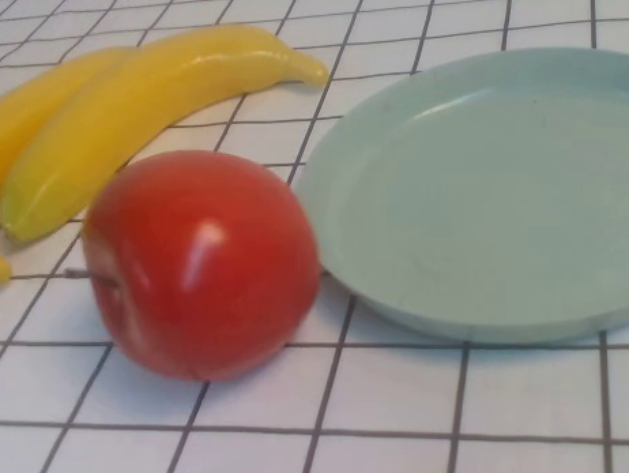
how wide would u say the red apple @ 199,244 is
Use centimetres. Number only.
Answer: 8
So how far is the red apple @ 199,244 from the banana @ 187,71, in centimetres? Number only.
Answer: 20
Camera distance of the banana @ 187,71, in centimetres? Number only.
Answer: 44
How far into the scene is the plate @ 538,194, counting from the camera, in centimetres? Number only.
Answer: 36
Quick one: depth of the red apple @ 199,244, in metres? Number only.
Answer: 0.28
